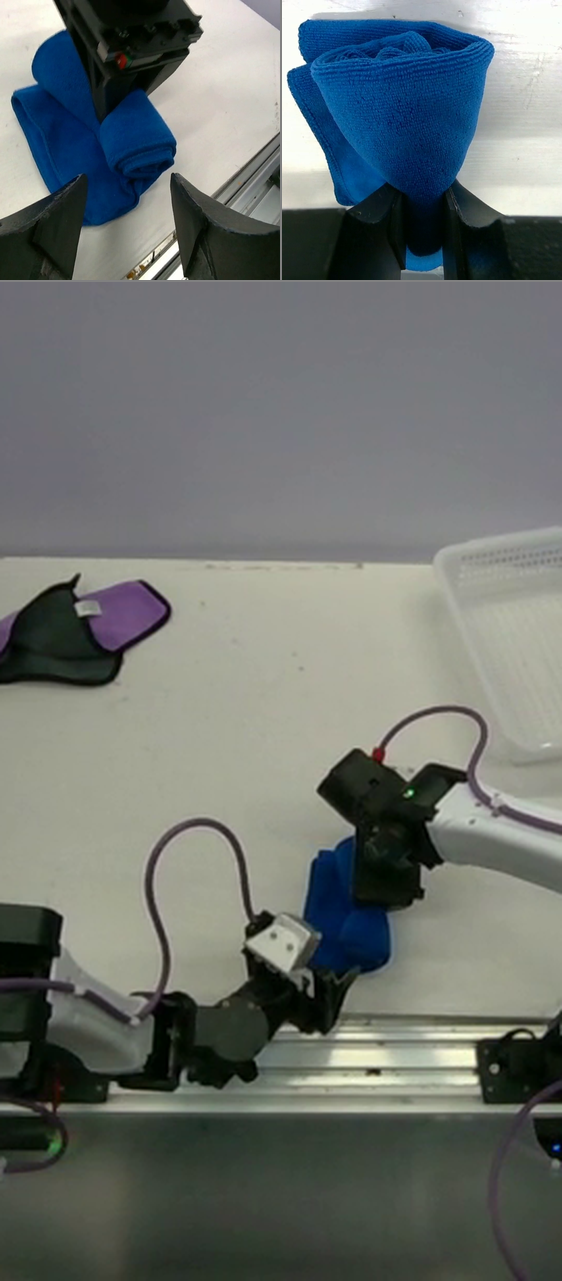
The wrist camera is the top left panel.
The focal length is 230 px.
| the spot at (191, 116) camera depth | 0.280 metres. |
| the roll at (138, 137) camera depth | 0.161 metres. |
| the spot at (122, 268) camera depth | 0.179 metres. |
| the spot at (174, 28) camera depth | 0.141 metres. |
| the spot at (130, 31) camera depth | 0.129 metres. |
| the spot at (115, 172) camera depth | 0.173 metres. |
